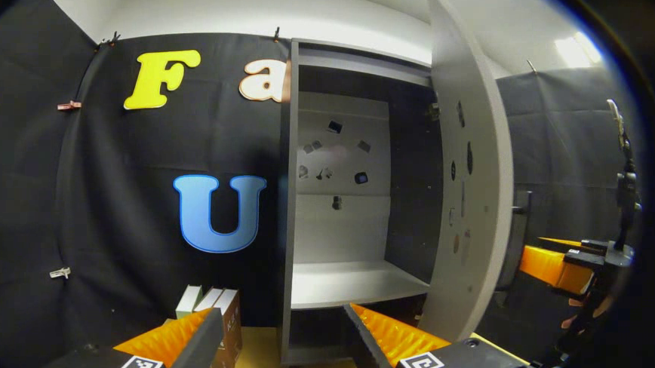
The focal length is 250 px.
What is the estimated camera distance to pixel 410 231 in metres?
0.65

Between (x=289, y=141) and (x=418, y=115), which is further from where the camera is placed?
(x=418, y=115)

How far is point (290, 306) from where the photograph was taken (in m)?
0.39

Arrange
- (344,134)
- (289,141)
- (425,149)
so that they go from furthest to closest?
(344,134) → (425,149) → (289,141)

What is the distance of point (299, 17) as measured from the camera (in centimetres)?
87.4

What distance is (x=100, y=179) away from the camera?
0.50 metres

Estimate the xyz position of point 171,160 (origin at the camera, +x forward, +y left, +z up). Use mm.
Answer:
(652, 492, 95)

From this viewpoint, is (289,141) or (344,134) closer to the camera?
(289,141)

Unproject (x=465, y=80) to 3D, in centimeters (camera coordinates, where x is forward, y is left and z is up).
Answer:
(41.3, -31.0, 25.1)

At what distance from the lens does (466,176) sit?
437 millimetres

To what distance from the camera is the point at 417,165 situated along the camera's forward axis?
636mm

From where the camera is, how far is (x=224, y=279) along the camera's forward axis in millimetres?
708

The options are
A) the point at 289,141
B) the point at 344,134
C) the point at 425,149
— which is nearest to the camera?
the point at 289,141

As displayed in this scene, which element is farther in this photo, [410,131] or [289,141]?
[410,131]

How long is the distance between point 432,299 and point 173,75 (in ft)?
3.58

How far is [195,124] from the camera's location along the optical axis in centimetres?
69.2

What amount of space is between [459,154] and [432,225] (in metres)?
0.20

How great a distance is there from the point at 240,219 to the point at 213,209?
96 mm

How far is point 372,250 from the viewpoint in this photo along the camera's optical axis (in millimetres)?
766

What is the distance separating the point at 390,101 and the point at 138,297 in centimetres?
118.0

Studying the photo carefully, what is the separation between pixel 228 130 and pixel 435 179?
2.112 feet

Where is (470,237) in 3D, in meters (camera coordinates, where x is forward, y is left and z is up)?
(0.406, -0.288, -0.111)

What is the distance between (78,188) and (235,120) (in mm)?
603
